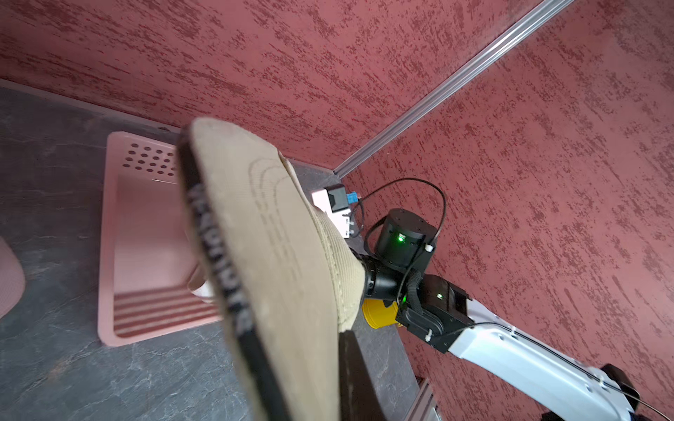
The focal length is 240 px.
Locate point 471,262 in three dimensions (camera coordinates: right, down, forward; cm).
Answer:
(40.1, 14.6, 69.1)

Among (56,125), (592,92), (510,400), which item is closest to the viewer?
(56,125)

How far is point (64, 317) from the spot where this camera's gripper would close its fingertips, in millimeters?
355

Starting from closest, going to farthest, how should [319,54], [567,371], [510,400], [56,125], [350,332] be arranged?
[350,332] < [567,371] < [56,125] < [319,54] < [510,400]

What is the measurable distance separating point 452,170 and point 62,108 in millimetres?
858

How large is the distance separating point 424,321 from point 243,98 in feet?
1.70

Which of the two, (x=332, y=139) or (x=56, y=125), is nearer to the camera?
(x=56, y=125)

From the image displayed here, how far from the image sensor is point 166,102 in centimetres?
45.2

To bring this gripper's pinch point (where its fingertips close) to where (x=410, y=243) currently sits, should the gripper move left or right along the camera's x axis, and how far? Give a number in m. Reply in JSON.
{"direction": "right", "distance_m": 0.100}

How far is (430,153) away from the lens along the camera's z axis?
0.77 metres

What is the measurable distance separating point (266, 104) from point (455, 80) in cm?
56.1

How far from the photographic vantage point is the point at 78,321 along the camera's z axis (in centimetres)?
27.3

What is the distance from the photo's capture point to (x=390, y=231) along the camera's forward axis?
1.052 feet

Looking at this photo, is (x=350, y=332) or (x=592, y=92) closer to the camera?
(x=350, y=332)

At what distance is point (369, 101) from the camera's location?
67.3 centimetres

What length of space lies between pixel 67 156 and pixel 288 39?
378 millimetres

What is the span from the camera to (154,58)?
15.02 inches

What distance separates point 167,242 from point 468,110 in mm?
813

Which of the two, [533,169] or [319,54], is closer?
[319,54]

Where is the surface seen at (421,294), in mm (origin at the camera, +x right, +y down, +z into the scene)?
(120, 109, 325)

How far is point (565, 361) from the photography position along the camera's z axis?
11.72 inches

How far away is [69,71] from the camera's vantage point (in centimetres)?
35.4

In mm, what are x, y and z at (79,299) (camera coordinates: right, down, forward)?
(-303, 101, 281)

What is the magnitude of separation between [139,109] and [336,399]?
577 millimetres

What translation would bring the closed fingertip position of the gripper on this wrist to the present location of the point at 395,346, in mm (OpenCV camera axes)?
(185, 336, 617)

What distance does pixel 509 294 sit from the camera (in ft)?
2.09

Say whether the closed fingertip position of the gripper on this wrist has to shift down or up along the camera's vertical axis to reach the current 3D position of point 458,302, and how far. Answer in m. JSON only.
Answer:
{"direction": "down", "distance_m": 0.075}
